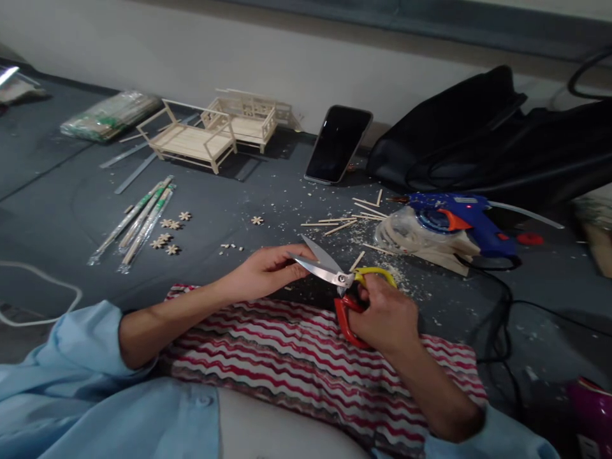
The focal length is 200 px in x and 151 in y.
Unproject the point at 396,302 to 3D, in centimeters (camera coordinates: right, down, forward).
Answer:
(10.3, 11.1, 24.5)

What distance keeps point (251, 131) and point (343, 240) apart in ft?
1.21

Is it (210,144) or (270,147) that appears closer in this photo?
(210,144)

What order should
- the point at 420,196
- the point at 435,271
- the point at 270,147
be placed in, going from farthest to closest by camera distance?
the point at 270,147, the point at 435,271, the point at 420,196

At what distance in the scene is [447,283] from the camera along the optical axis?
35.9 centimetres

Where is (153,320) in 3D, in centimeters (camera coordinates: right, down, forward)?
(-16.7, 13.3, 20.6)

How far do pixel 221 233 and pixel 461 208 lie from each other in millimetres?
343

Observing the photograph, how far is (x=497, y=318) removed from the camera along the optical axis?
34.7cm

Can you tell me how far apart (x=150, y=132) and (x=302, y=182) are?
39.5cm

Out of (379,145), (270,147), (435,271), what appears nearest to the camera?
(435,271)

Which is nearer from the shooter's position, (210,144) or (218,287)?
(218,287)

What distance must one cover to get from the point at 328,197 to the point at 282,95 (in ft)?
1.47

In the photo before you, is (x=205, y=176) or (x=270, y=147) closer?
(x=205, y=176)

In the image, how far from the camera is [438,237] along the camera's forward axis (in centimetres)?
27.0

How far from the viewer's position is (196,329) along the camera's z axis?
25.5 cm

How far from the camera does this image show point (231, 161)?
0.43 meters

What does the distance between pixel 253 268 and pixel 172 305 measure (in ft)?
0.35

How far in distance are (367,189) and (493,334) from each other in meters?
0.36

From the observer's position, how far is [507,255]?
0.24m

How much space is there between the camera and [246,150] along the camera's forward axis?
1.470ft

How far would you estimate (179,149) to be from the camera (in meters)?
0.37

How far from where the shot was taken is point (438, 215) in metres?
0.28

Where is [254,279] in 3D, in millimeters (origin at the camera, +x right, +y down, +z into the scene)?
(-56, 72, 215)
